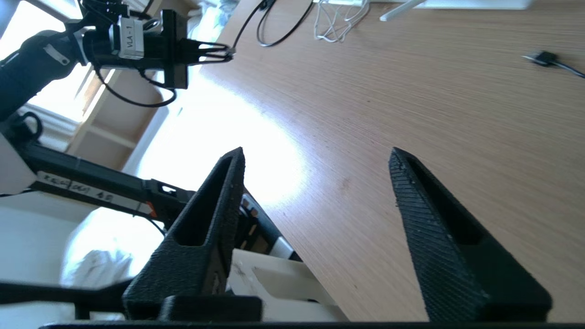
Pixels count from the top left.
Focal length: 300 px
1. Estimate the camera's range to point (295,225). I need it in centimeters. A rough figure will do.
49
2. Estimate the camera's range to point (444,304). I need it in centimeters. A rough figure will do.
8
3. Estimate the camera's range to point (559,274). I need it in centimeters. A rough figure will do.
25
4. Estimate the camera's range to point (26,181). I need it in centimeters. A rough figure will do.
52
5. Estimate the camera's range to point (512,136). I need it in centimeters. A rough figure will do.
31
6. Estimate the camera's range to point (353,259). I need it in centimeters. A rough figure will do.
39
